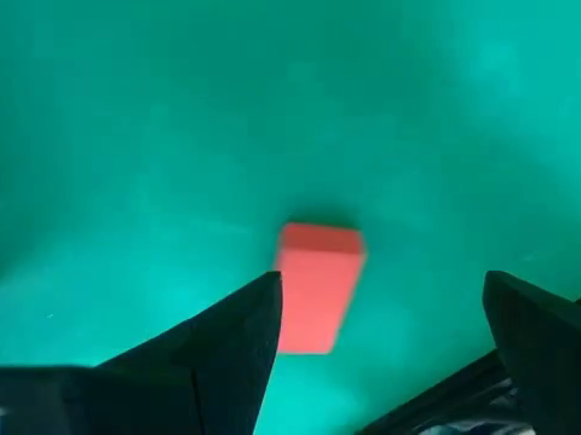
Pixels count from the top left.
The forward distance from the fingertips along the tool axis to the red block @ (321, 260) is 2.8cm.
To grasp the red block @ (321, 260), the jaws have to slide left.
